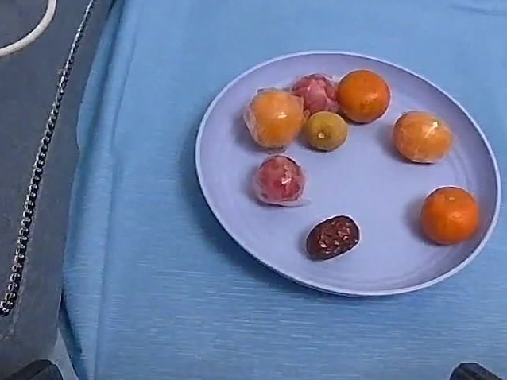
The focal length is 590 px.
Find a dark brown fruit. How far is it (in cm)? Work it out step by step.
Position in the image: (332, 236)
Opposite edges: (306, 249), (357, 226)
Span in pixels = sqrt((357 - 306)**2 + (249 - 226)**2) = 56 px
Real span ~ 3.4 cm
Depth = focal length * real span / span in pixels = 590 * 3.4 / 56 = 35.8 cm
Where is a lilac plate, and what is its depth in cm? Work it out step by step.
Position in the image: (363, 179)
Opposite edges: (200, 125), (494, 223)
Span in pixels = sqrt((494 - 200)**2 + (223 - 125)**2) = 310 px
Real span ~ 19.9 cm
Depth = focal length * real span / span in pixels = 590 * 19.9 / 310 = 37.9 cm
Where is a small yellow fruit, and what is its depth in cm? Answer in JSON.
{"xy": [323, 129], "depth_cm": 38.6}
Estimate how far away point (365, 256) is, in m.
0.357
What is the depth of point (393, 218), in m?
0.374
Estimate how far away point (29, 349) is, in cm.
27.5
